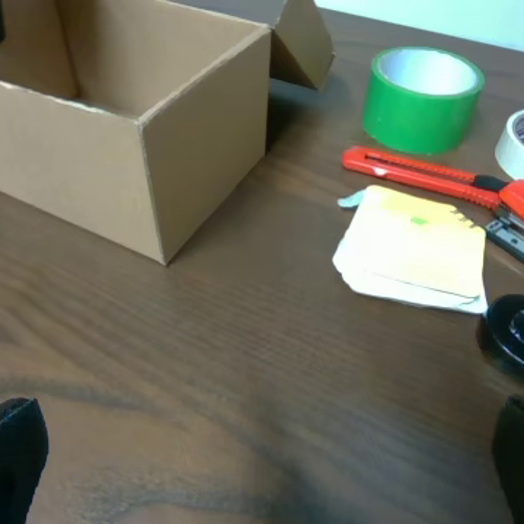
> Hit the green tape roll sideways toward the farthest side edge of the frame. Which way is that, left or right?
Left
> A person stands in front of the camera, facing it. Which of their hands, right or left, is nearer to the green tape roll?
Left
